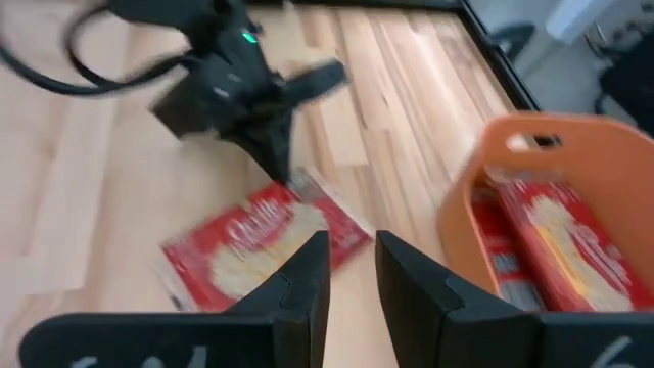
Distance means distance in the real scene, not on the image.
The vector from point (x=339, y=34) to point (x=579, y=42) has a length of 2713 millimetres.
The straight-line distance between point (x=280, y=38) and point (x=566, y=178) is 402 millimetres.
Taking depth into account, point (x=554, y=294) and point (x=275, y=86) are 283 millimetres apart.
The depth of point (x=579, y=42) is 2352 millimetres.
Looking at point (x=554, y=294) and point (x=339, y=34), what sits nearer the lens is point (x=554, y=294).
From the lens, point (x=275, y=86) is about 262 millimetres away.
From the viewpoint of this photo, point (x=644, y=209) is 294 millimetres away.
